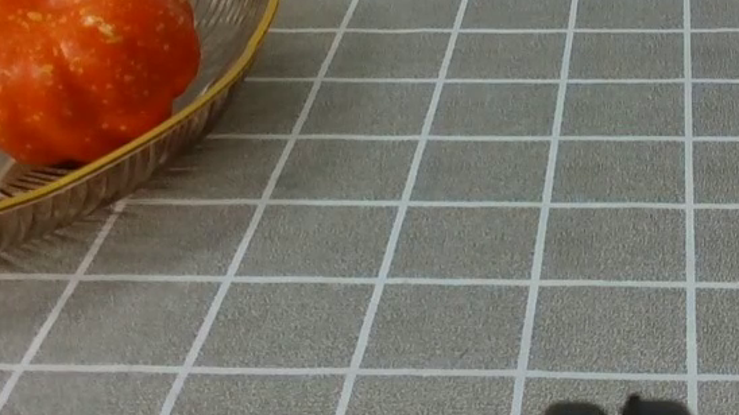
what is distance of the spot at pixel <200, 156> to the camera 0.443 m
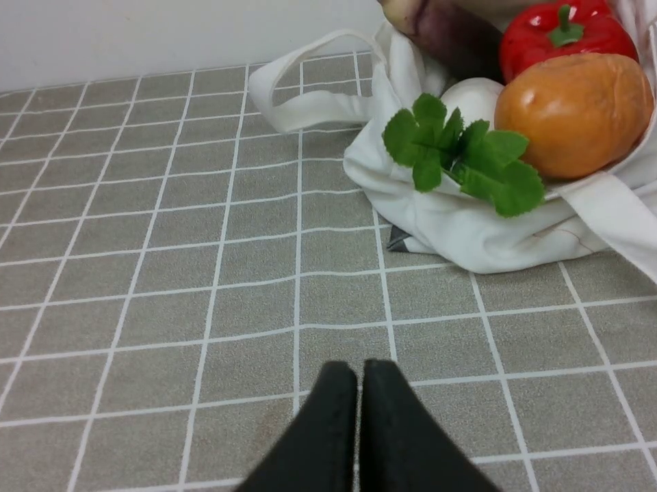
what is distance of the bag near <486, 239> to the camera 0.305 m
